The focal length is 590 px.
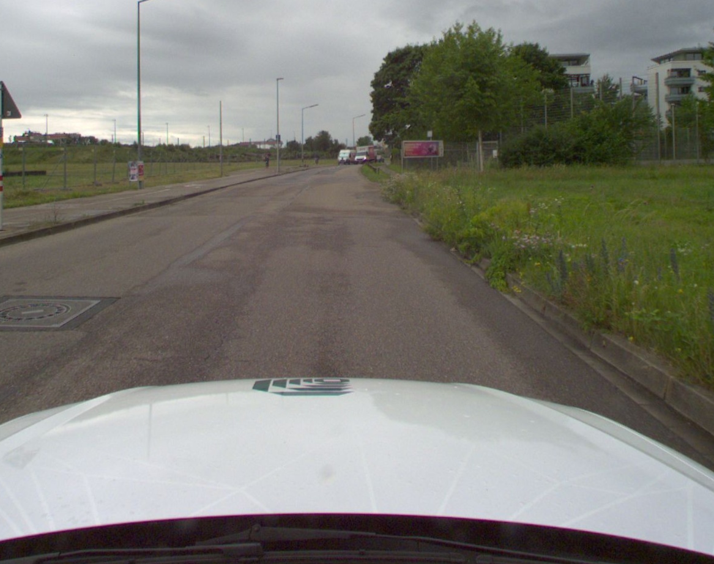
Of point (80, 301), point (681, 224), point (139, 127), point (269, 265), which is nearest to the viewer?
point (80, 301)

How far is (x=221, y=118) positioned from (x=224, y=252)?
3470 cm

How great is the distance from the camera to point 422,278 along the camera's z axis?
745 centimetres

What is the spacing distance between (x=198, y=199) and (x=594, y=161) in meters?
18.5

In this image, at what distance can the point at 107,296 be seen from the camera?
245 inches

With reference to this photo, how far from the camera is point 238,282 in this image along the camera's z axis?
6955 mm

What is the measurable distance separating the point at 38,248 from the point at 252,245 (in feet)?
11.4

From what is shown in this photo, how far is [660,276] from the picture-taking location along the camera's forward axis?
16.7ft

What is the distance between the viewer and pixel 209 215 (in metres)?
14.4

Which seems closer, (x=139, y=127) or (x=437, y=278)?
(x=437, y=278)

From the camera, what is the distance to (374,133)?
73.7 meters

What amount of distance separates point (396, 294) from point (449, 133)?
3467 centimetres

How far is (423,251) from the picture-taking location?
945 cm

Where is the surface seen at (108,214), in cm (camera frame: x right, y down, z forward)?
(-626, -161, 1427)

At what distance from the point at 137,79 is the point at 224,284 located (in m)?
21.1

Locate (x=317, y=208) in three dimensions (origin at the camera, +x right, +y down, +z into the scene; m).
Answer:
(-1.11, -1.91, 15.73)

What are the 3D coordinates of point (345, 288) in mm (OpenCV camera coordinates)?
(-166, 55, 6825)

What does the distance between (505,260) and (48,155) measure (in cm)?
2126

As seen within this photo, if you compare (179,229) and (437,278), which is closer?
(437,278)

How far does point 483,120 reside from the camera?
91.0 ft

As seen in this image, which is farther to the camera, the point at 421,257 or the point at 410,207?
the point at 410,207

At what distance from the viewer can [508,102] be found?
3392 centimetres

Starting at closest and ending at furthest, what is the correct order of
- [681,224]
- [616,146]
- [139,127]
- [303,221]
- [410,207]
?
[681,224], [303,221], [410,207], [139,127], [616,146]
